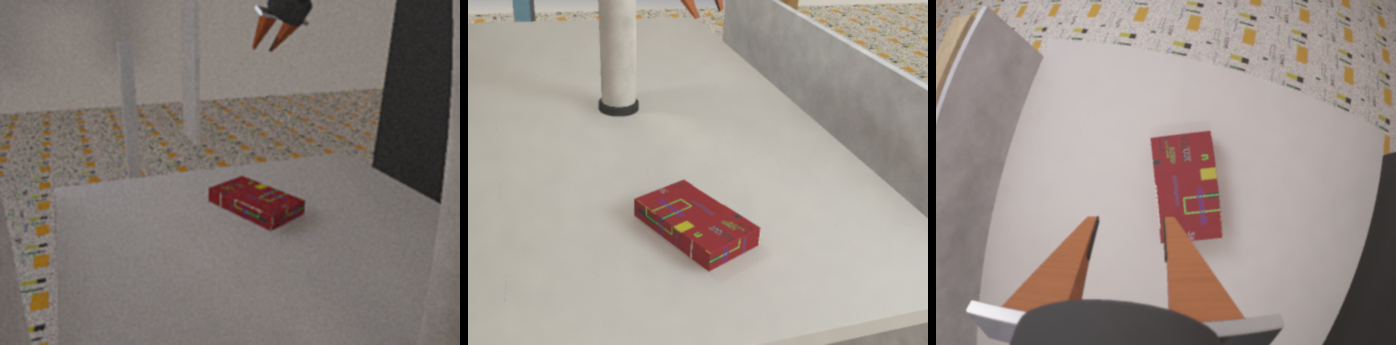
Any idea how far the box @ x=1187, y=183 is from the point at x=1025, y=156? A rough figure will do. Spell it out.
Answer:
Thirty-five centimetres
Does the point at x=958, y=243 or the box @ x=1187, y=183 sit farther from the camera?
Answer:
The point at x=958, y=243
does the camera sit more than 60 centimetres from the point at x=1351, y=237
Answer:
No
Depth estimate for the point at x=1037, y=193, please. A rough figure will do. Spell it out.
Answer:
Forty-nine centimetres
Guess how far the point at x=1296, y=171 is from the lens. A rough figure will do. Spell it out.
Answer:
Forty-four centimetres
Is it more than 30 centimetres from the camera to the point at x=1317, y=164?
Answer:
Yes
What's the distance to the point at x=1025, y=156 from the camera position? A rough figure will do. Spell it out.
Answer:
Fifty centimetres
What's the range from the camera to the point at x=999, y=67? A rough figure will do. Spell it out.
Answer:
Fifty-one centimetres
